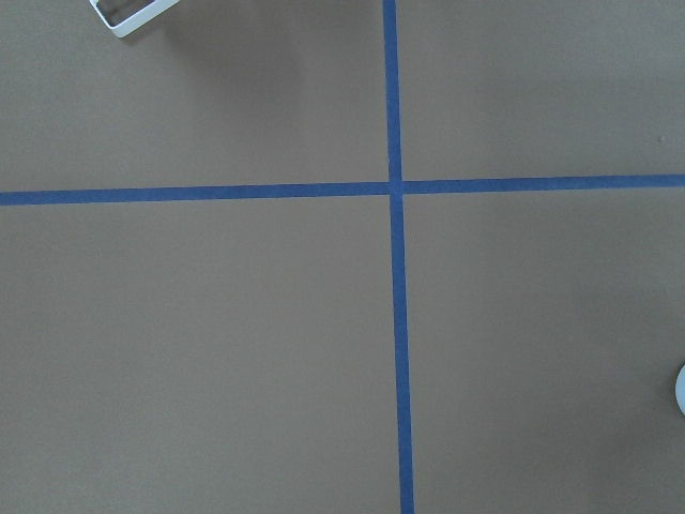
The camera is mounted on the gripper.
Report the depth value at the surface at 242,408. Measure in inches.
14.7 inches
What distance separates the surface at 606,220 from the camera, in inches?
14.9 inches
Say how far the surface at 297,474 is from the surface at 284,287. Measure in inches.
5.5 inches
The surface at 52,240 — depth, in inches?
14.6 inches
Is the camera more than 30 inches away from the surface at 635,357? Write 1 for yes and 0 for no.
0
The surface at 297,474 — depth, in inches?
14.7 inches
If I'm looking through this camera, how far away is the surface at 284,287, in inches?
14.7 inches
